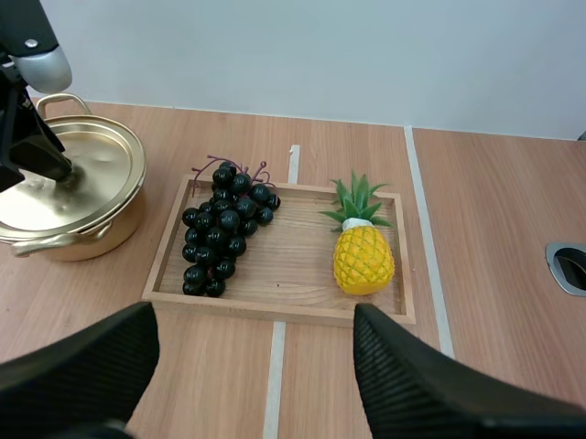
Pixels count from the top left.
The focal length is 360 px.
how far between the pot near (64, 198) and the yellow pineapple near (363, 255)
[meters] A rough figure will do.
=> 0.29 m
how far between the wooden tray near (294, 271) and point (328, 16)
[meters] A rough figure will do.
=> 0.29 m
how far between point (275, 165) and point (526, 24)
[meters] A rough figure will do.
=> 0.33 m
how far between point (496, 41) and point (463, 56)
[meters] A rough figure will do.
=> 0.04 m
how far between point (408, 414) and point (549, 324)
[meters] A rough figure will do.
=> 0.39 m
